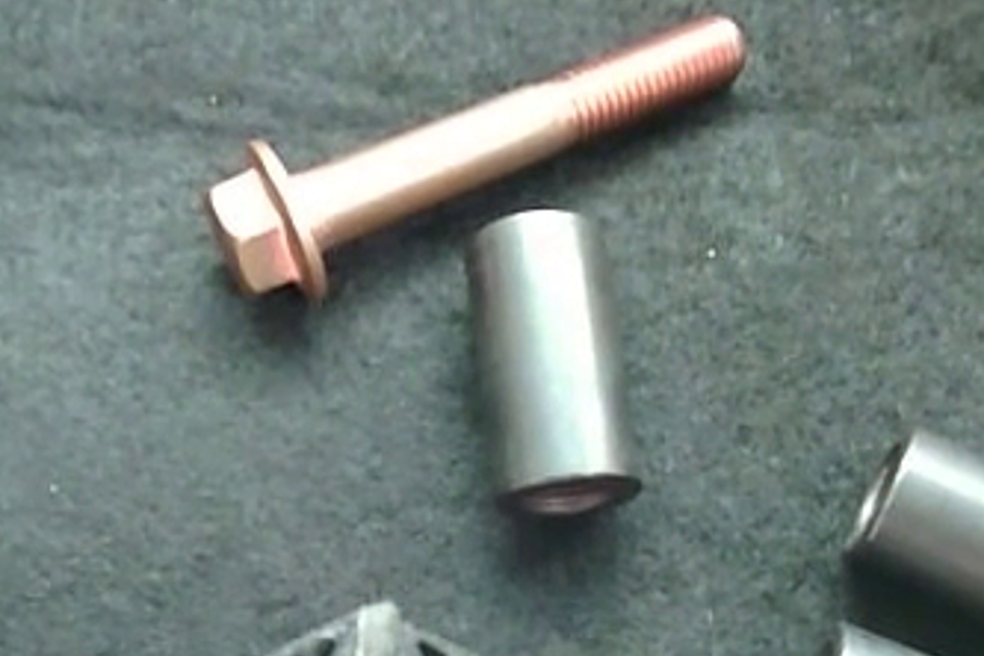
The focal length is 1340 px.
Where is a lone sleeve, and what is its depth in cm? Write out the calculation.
Pixel: (557, 361)
Edge pixels: (519, 212), (572, 512)
Size in pixels = sqrt((572 - 519)^2 + (512 - 212)^2) = 305 px
Physical size: about 3.5 cm
Distance from the camera = focal length * physical size / size in pixels = 1340 * 3.5 / 305 = 15.4 cm
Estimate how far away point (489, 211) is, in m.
0.165
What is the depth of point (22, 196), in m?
0.157
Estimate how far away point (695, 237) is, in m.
0.167
